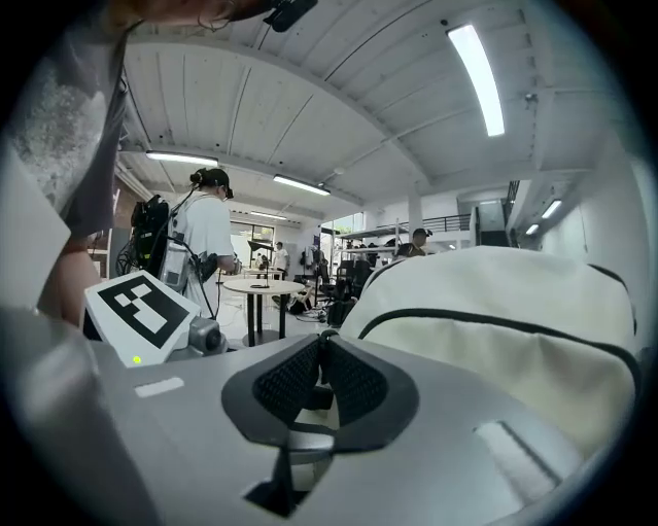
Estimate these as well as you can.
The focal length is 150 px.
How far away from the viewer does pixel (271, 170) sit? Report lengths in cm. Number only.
254.5
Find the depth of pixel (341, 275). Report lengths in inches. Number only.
125.5
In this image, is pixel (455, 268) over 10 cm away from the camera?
Yep
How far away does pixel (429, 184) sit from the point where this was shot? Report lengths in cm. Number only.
242.9
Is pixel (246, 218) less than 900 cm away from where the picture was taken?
Yep
